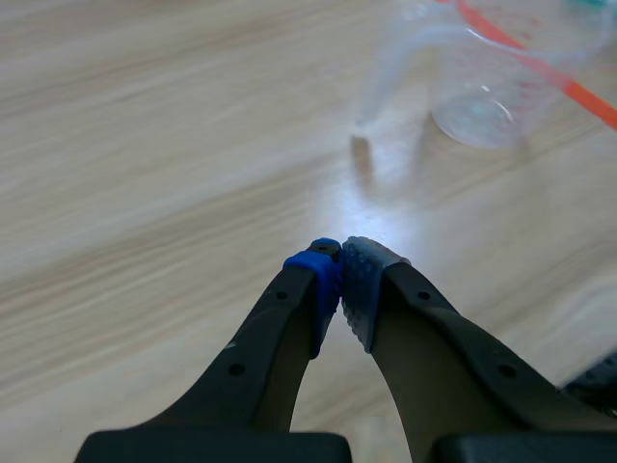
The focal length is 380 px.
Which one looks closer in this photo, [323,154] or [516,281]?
[516,281]

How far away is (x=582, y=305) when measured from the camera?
22.2 cm

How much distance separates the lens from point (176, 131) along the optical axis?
0.290 m

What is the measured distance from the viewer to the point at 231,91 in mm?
315

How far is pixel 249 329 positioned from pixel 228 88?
28.3 cm

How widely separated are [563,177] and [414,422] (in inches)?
10.09

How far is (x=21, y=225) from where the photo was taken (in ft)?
0.802

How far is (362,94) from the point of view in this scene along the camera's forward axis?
12.39 inches

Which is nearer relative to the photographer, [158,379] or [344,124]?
[158,379]

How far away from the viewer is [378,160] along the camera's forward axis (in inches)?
10.88

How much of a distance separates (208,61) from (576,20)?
362 millimetres

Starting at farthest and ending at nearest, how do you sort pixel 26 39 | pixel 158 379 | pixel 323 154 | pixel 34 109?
pixel 26 39 > pixel 34 109 > pixel 323 154 > pixel 158 379

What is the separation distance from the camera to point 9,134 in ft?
0.941

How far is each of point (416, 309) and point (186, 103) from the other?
0.284 metres

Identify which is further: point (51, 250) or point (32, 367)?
point (51, 250)

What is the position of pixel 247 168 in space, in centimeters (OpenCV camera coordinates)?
(-4.6, -5.1, 27.2)

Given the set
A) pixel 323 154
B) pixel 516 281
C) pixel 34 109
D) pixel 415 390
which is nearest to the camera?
pixel 415 390

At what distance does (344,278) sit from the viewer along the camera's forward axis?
0.123 metres

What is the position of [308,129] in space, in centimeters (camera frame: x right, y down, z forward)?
(-0.3, -8.5, 29.2)

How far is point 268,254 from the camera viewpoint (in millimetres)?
236

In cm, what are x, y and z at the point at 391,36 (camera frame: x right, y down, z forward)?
(7.6, -19.4, 35.8)

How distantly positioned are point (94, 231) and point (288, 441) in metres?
0.243

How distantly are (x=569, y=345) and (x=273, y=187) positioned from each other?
20.2 centimetres
